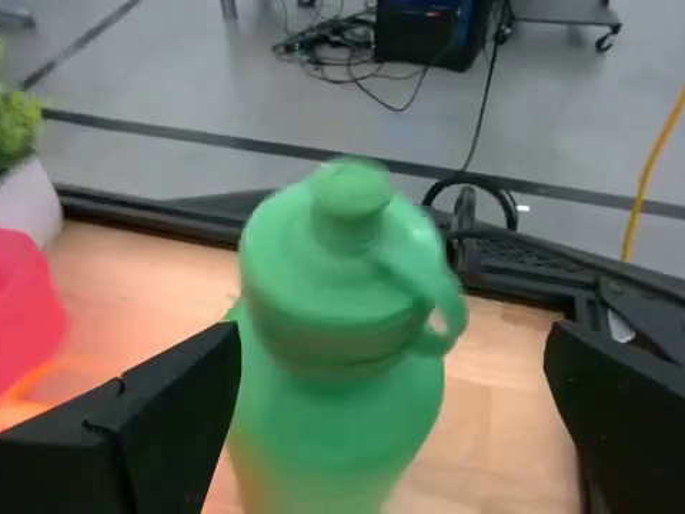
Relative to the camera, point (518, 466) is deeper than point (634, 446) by 0.16 m.
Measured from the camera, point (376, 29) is 2.12 m away.
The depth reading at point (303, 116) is 1.90 m.
